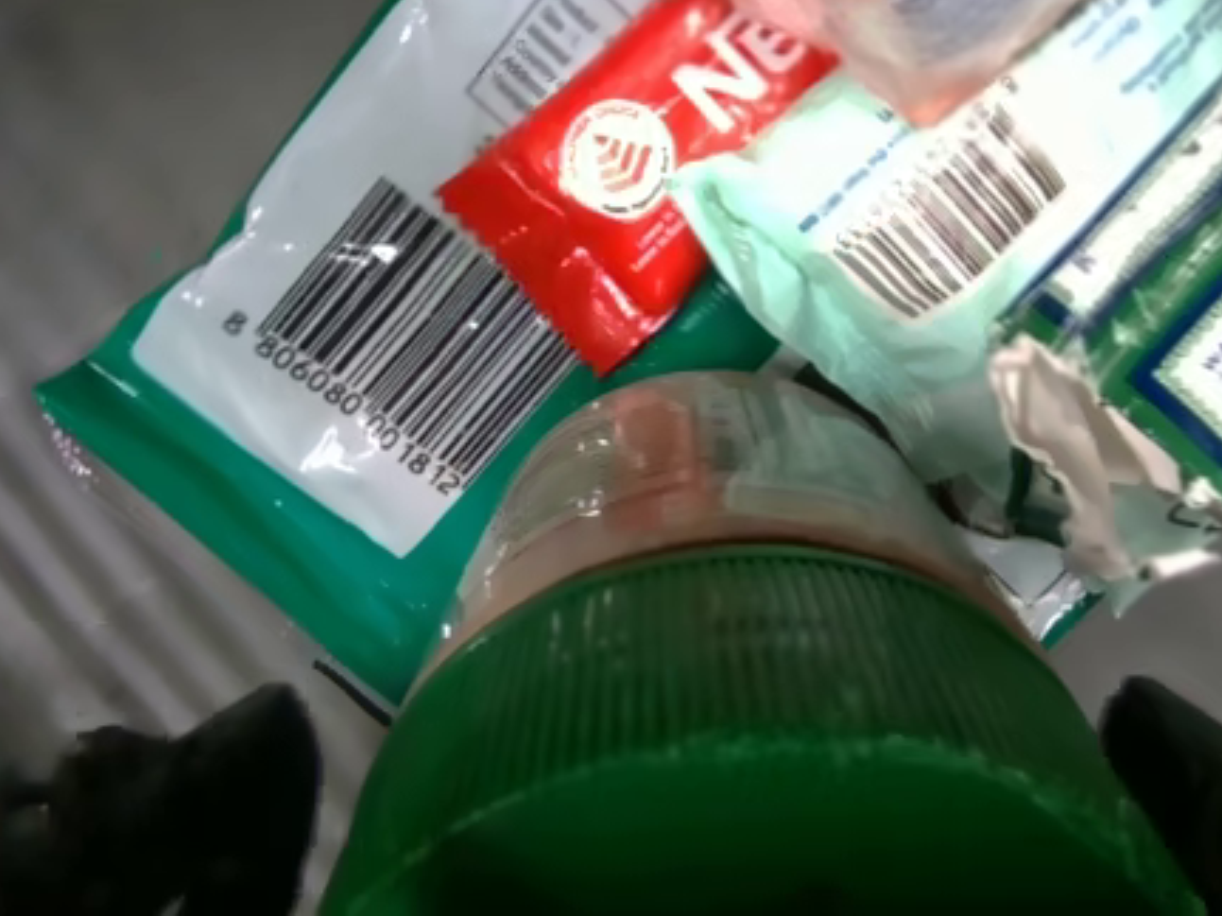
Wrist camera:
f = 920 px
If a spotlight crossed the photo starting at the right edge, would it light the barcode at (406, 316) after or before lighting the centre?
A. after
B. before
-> A
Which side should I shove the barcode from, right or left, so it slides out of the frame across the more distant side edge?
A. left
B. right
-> A
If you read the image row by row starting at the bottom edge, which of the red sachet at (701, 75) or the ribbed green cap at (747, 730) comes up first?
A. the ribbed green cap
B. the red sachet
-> A
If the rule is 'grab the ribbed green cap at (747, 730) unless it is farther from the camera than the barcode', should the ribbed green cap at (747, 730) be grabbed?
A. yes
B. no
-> A
